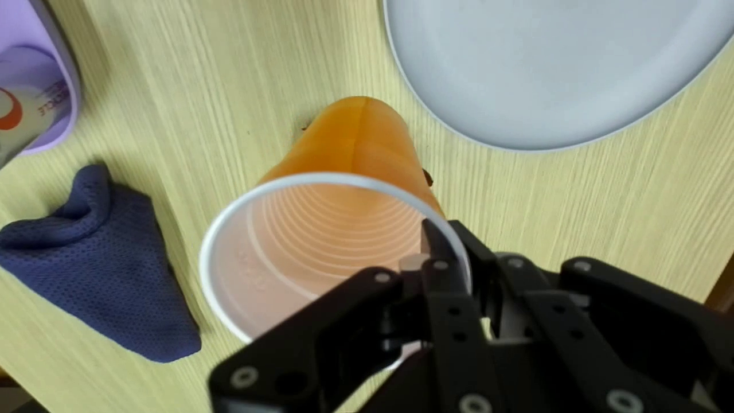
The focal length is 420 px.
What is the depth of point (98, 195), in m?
0.357
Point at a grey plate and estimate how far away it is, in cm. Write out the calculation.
Position in the image: (562, 69)
Edges: (403, 76), (697, 76)
Size in the image = 697 - 403 = 294 px
Actual size ~ 22.9 cm
Depth = focal length * actual size / size in the image = 420 * 22.9 / 294 = 32.7 cm
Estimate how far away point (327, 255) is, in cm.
19.0
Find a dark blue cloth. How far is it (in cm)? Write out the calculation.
Position in the image: (109, 269)
Edges: (78, 318), (155, 215)
Size in the image = sqrt((155 - 78)**2 + (318 - 215)**2) = 129 px
Actual size ~ 12.2 cm
Depth = focal length * actual size / size in the image = 420 * 12.2 / 129 = 39.7 cm
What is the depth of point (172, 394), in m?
0.618
